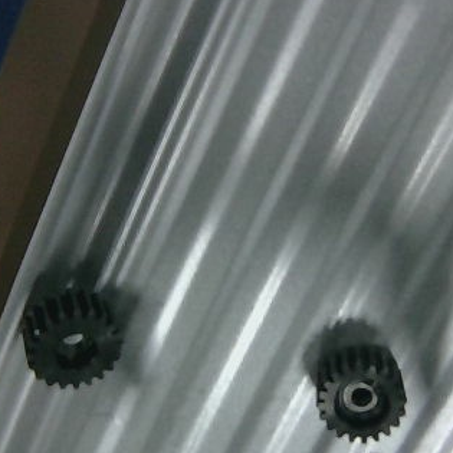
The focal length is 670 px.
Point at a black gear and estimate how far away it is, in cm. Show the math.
Pixel: (71, 335)
Opposite edges: (26, 354), (114, 323)
Apparent size = √((114 - 26)² + (354 - 323)²) = 93 px
True size ≈ 2.1 cm
Distance from the camera = focal length × true size / apparent size = 670 × 2.1 / 93 = 15.1 cm
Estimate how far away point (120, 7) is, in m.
0.152
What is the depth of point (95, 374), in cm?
15.7
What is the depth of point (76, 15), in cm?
15.3
